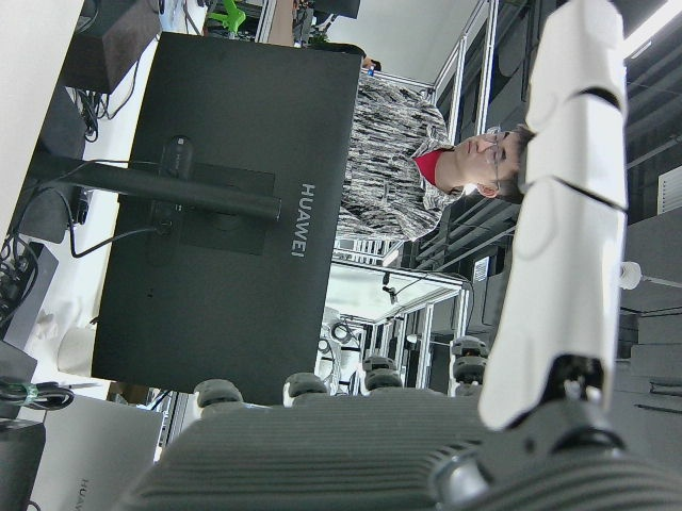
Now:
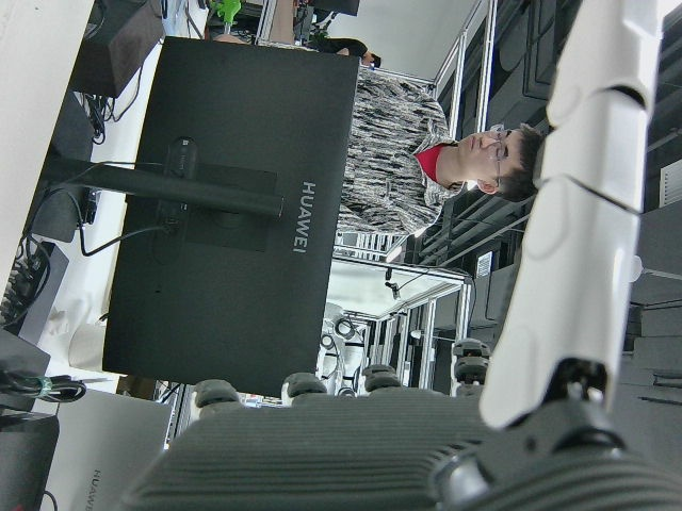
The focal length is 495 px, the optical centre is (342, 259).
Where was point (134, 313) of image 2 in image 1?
[125, 317]
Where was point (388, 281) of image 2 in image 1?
[385, 285]
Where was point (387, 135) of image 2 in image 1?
[385, 139]
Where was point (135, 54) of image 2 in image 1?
[130, 50]
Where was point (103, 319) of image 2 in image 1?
[94, 323]
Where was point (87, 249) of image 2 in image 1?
[78, 250]
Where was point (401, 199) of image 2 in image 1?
[399, 202]
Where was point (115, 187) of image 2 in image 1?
[107, 187]
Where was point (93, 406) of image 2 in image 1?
[81, 413]
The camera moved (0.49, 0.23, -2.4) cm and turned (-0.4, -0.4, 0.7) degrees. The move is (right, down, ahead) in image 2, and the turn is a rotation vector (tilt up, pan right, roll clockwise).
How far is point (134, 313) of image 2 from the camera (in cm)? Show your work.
Match in image 1: (125, 317)
Lens distortion: small
Without the rotation = (125, 317) rotated by (0.4, 0.4, -0.7) degrees = (130, 316)
Disparity in x = 130 - 134 = -4 px, too small to triangulate
Depth by eye ≈ 72.0 cm
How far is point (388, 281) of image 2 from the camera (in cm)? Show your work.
Match in image 1: (385, 285)
Lens distortion: small
Without the rotation = (385, 285) rotated by (0.4, 0.4, -0.7) degrees = (389, 281)
Disparity in x = 389 - 388 = 1 px, too small to triangulate
Depth by eye ≈ 235.0 cm
